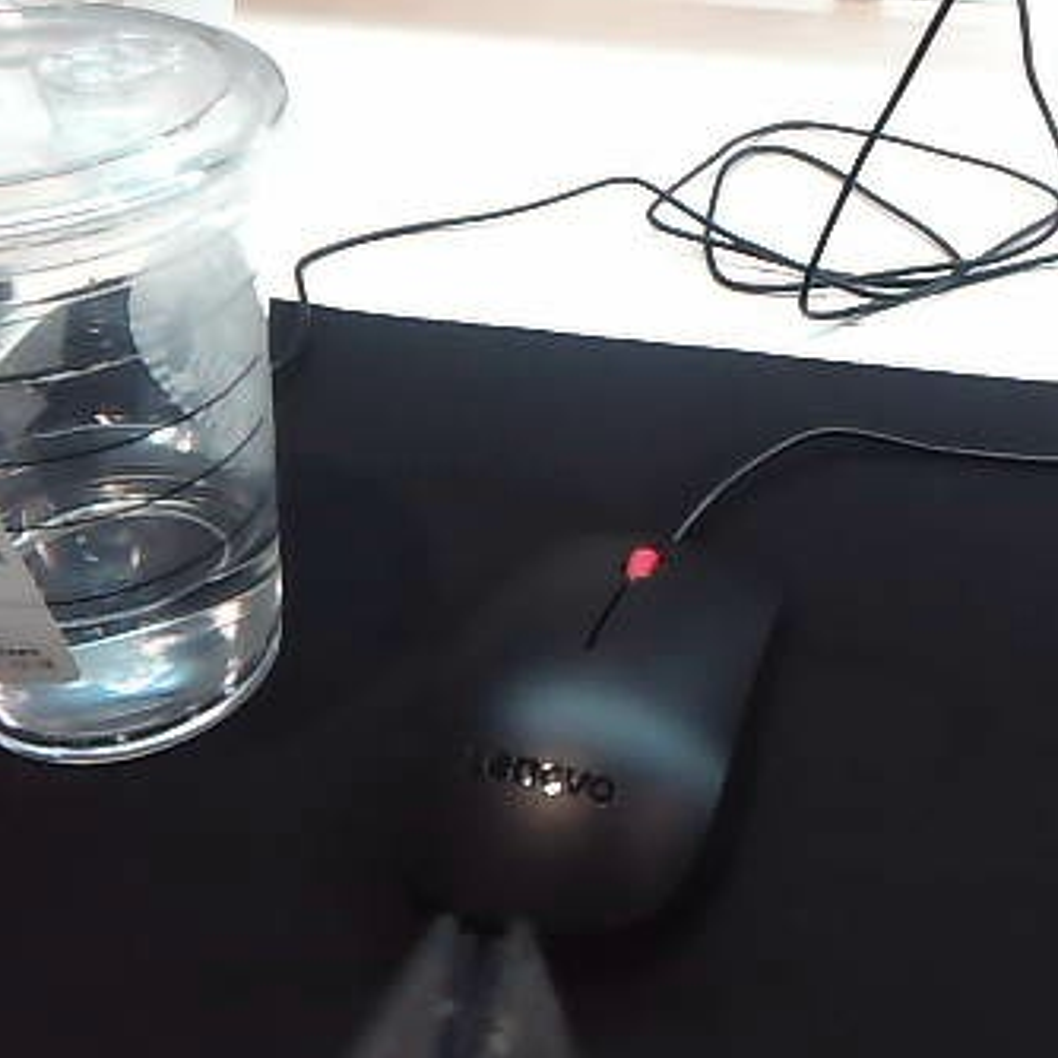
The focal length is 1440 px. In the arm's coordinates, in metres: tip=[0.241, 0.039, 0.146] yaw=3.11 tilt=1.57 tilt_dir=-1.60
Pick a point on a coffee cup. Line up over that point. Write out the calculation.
Coffee cup: at (39, 369)
Going straight down, the gripper lands: below the picture
Error right in the picture ~ -0.087 m
Error up in the picture ~ 0.136 m
Picture right, in the arm's axes = (cos(yaw), sin(yaw)) = (cos(3.11), sin(3.11)) = (-1.000, 0.032)
Picture up, in the arm's axes = (-sin(yaw), cos(yaw)) = (-0.032, -1.000)
Move = error right * picture right + error up * picture up = -0.087 * (-1.000, 0.032) + 0.136 * (-0.032, -1.000) = (0.083, -0.139) m
Target = tip + move = (0.241, 0.039) + (0.083, -0.139) = (0.324, -0.100) m
Distance to move = sqrt(0.083**2 + (-0.139)**2) = 0.162 m
Already lined up (within 0.02 m)? 0.162 >= 0.02, so no
